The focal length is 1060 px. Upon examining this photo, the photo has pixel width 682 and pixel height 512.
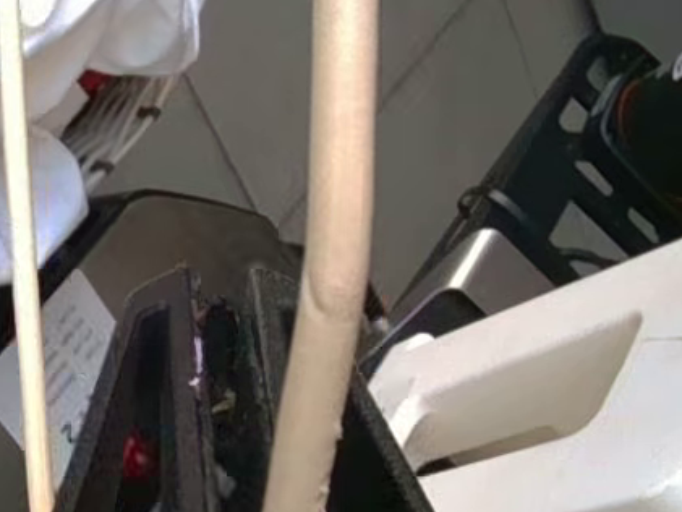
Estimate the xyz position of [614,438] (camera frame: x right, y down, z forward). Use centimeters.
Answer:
(8.3, 5.8, 34.9)

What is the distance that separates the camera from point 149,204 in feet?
2.123

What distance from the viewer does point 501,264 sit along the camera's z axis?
2.037ft

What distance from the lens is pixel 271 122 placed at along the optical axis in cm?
111.3

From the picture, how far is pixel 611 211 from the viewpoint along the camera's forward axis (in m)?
0.712

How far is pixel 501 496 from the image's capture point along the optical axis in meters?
0.368

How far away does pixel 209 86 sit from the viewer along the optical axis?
1.041m

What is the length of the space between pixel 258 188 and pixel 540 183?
18.87 inches

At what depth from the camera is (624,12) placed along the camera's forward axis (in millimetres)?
1627

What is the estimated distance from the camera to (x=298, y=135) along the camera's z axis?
114.9 centimetres

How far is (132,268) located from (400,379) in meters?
0.198

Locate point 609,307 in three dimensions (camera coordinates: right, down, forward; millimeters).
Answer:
(97, 20, 420)

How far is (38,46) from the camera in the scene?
1.245 ft

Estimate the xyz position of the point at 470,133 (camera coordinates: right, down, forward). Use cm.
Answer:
(15.6, -15.4, 142.8)
